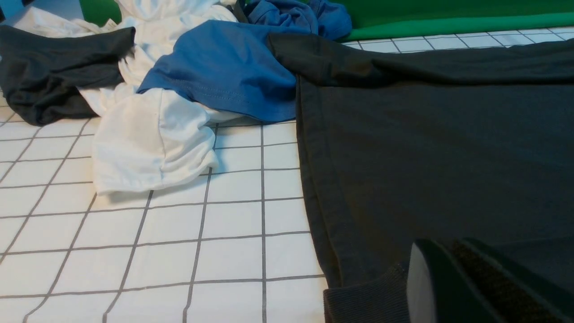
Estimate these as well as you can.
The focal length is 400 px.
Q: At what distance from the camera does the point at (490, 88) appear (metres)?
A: 0.462
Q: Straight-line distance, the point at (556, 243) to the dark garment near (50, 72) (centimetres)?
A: 50.1
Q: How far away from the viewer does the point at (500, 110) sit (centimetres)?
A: 42.7
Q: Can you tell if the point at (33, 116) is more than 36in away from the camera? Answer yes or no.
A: No
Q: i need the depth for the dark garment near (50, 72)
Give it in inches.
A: 17.5
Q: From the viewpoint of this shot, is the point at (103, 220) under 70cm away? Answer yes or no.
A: Yes
